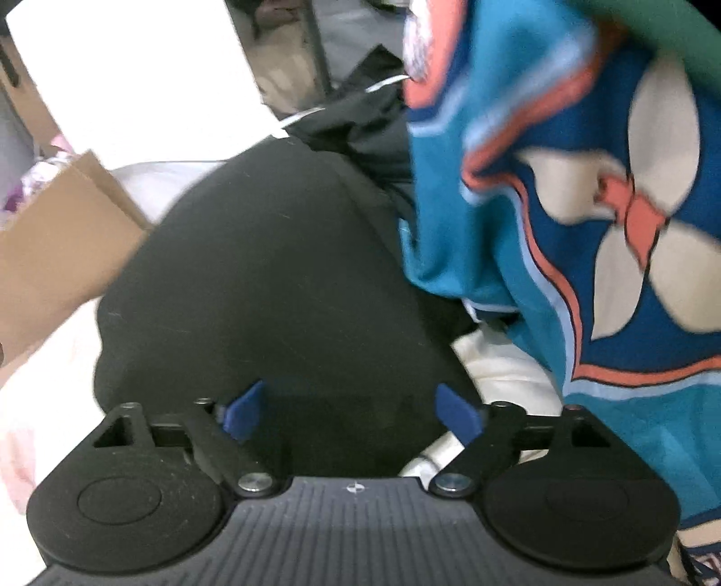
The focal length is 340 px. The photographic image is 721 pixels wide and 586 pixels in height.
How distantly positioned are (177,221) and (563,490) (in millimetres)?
349

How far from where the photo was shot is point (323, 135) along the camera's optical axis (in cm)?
36.7

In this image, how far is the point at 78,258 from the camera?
34.2cm

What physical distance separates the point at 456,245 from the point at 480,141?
0.274 feet

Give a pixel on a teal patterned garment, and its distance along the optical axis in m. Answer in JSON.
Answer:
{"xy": [585, 216], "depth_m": 0.115}

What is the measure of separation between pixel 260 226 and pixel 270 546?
262 mm

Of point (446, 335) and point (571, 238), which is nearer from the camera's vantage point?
point (571, 238)

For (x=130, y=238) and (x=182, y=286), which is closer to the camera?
(x=182, y=286)

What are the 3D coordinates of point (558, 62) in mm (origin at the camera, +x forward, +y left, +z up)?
(77, -69, 83)

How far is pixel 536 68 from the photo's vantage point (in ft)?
0.282

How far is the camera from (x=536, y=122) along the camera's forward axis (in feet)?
0.341

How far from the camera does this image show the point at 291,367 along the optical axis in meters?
0.222

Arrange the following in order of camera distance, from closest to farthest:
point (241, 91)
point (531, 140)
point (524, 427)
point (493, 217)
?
point (524, 427) < point (531, 140) < point (493, 217) < point (241, 91)

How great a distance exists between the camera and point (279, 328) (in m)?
0.232

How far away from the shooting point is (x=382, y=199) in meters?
0.326

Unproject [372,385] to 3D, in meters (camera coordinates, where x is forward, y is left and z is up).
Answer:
(0.221, -0.010, -0.053)

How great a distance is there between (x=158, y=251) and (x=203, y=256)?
0.190 ft

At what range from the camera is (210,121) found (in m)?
0.318
